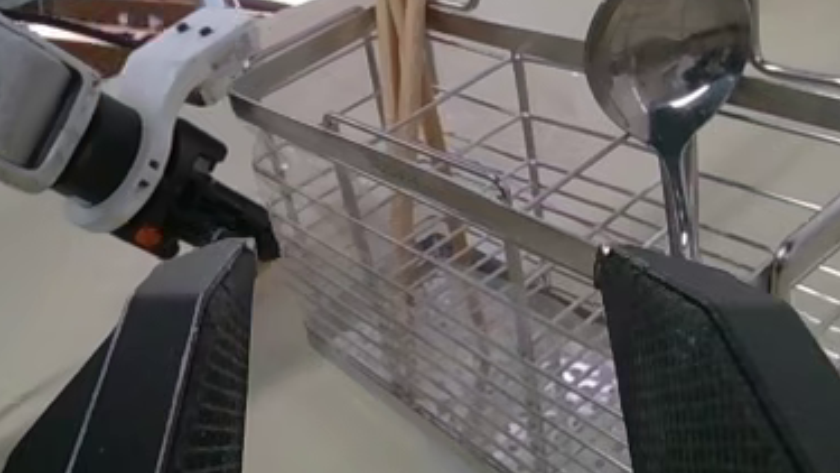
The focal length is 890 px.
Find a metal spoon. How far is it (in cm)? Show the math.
Pixel: (668, 41)
Edge pixels: (590, 83), (714, 115)
Size in pixels = sqrt((714 - 590)^2 + (115 - 83)^2) = 128 px
Real size: about 3.6 cm
Distance = focal length * real size / size in pixels = 890 * 3.6 / 128 = 25.0 cm
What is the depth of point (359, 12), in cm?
33.9
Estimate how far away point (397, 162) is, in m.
0.25
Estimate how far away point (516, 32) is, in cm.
30.3
